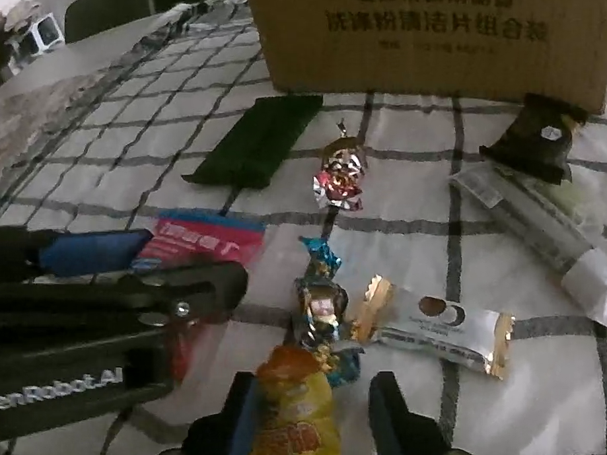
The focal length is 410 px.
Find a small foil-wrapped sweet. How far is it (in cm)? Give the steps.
Location: (335, 186)
Endpoints: (321, 163), (366, 168)
Apparent size = sqrt((366 - 321)**2 + (168 - 163)**2) = 45 px
True size ~ 2.2 cm
Distance = focal length * true size / apparent size = 410 * 2.2 / 45 = 20.0 cm
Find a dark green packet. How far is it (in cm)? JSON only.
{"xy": [261, 139], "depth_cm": 22.7}
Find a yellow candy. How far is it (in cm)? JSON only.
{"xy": [298, 442], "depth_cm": 10.8}
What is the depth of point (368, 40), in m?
0.22
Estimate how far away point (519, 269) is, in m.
0.15
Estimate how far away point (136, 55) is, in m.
0.47
